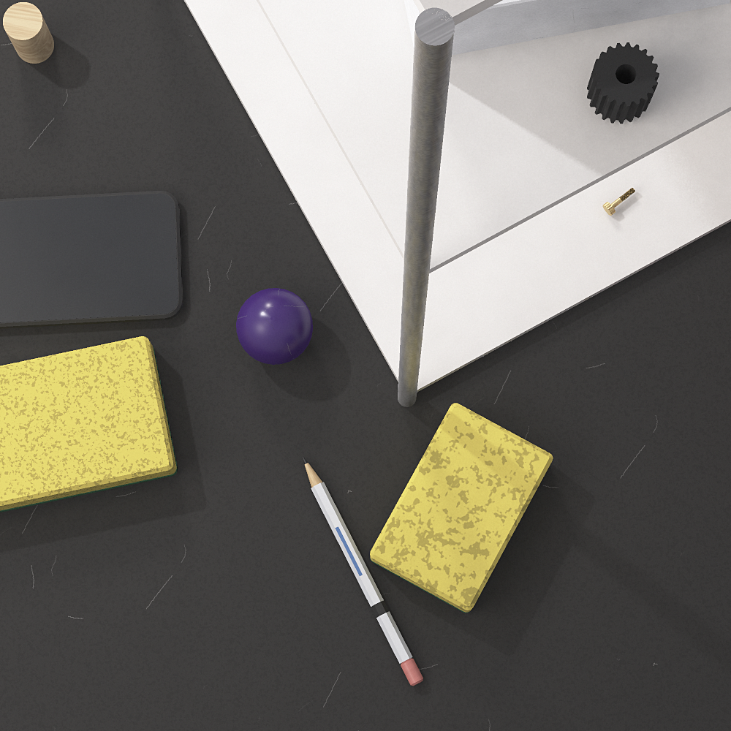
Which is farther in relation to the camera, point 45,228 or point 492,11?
point 45,228

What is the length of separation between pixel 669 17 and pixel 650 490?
331mm

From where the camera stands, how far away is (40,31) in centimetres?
107.5

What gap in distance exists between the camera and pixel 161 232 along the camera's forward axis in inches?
42.68

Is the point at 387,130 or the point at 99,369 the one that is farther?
the point at 99,369

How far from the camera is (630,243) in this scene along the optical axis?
1.082 metres

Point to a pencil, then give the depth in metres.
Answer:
[363,577], 1.053 metres

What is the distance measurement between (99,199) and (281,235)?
0.324ft

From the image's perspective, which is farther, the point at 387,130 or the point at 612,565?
the point at 612,565

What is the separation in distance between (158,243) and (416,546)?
21.2 centimetres

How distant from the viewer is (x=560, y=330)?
3.548 ft

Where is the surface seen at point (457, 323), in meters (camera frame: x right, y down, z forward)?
(0.048, -0.022, 1.075)

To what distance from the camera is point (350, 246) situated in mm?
1083

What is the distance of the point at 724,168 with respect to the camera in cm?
108.8

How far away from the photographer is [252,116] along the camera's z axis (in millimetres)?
1096

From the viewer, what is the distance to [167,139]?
110.1 cm

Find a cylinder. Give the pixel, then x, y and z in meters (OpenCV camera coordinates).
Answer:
[28,32], at (-0.176, -0.174, 1.072)

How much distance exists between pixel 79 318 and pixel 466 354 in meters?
0.204

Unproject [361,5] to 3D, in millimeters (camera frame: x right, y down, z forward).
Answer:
(-2, -142, 807)
